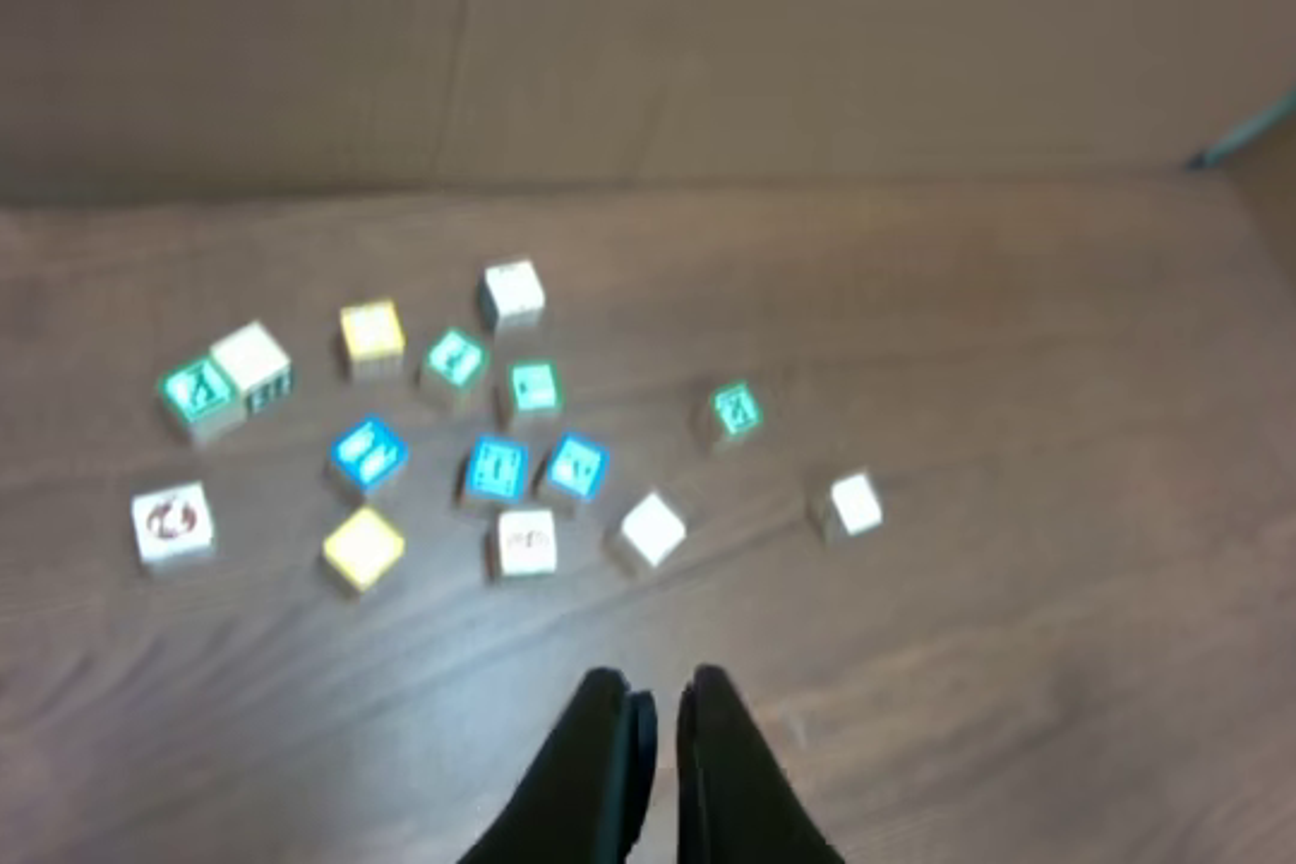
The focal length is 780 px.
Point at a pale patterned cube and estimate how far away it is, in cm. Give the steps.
Position in the image: (246, 351)
Endpoints: (234, 334), (277, 400)
Span in pixels = sqrt((277 - 234)**2 + (400 - 334)**2) = 79 px
True span ~ 4.2 cm
Distance from the camera = focal length * true span / span in pixels = 780 * 4.2 / 79 = 41.5 cm
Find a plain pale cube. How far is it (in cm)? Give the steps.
Position in the image: (171, 517)
Endpoints: (163, 489), (181, 561)
Span in pixels = sqrt((181 - 163)**2 + (561 - 489)**2) = 74 px
True span ~ 3.6 cm
Distance from the camera = focal length * true span / span in pixels = 780 * 3.6 / 74 = 37.9 cm
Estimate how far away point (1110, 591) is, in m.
0.590
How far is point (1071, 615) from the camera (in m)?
0.569
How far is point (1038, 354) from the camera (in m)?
0.662
